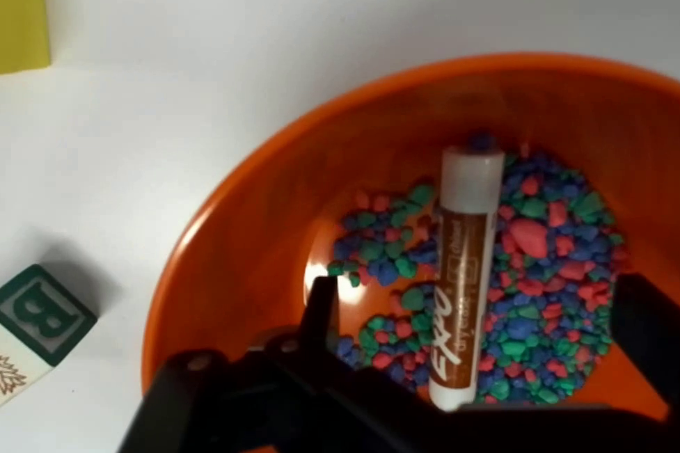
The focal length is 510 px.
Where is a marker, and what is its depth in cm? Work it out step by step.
Location: (463, 277)
Opposite edges: (437, 275), (488, 281)
Size in the image = sqrt((488 - 437)**2 + (281 - 275)**2) = 51 px
Real size ~ 1.6 cm
Depth = focal length * real size / size in the image = 510 * 1.6 / 51 = 16.0 cm
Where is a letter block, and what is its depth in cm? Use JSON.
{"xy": [14, 339], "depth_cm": 16.1}
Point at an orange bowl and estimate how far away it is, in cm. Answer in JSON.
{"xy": [664, 145], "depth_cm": 11.7}
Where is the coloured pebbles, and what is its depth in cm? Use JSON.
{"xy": [546, 298], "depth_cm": 18.4}
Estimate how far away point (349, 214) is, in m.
0.176
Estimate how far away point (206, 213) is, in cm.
10.8
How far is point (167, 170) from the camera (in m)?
0.171
